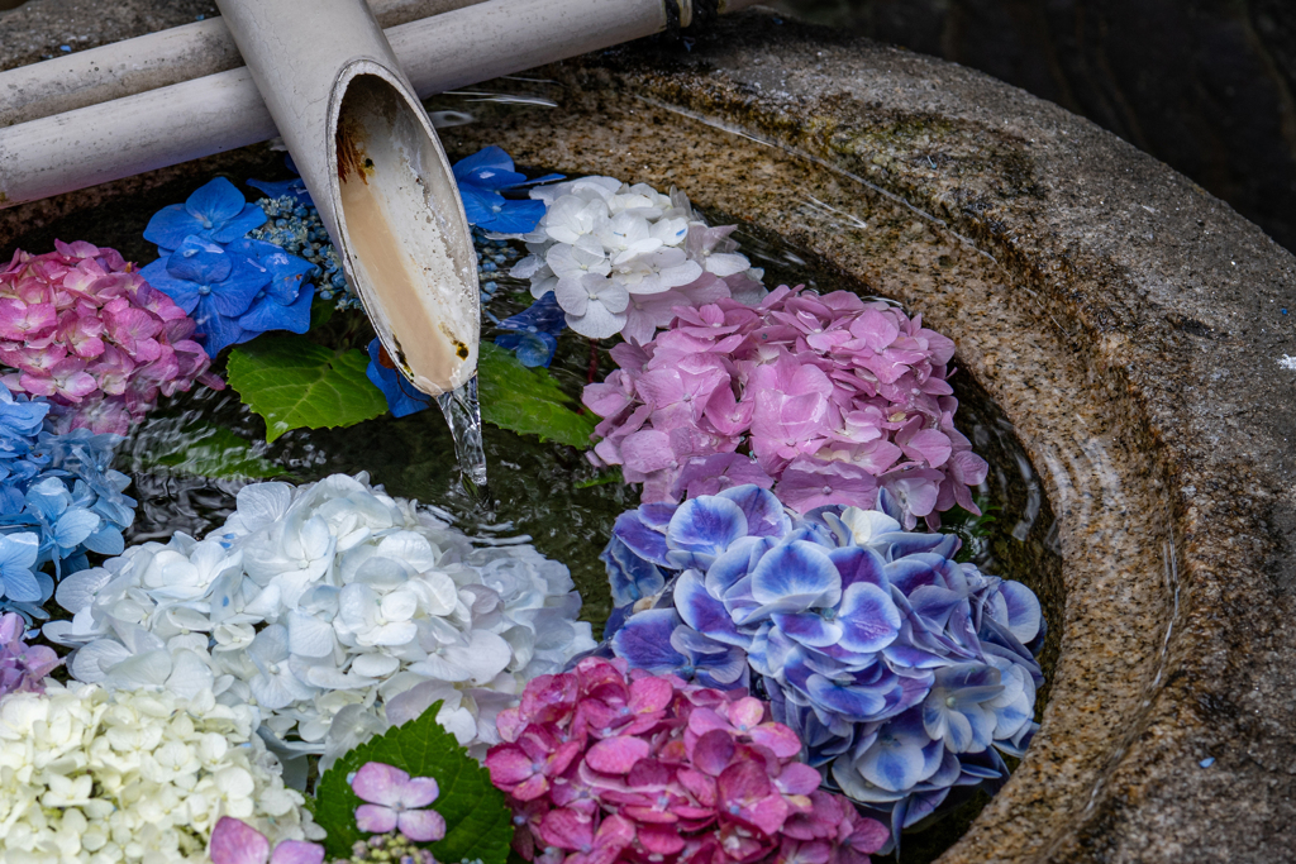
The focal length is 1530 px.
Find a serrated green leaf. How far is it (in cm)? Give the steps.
Pixel: (304, 383)
Endpoints: (227, 368), (386, 402)
Apparent size = √((386 − 227)² + (402 − 368)²) = 163 px
Real size ≈ 7.0 cm
Depth = focal length × real size ÷ apparent size = 1530 × 7.0 ÷ 163 = 65.7 cm
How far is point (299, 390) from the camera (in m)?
0.65
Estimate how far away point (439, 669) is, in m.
0.50
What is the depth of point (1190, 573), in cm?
53.7
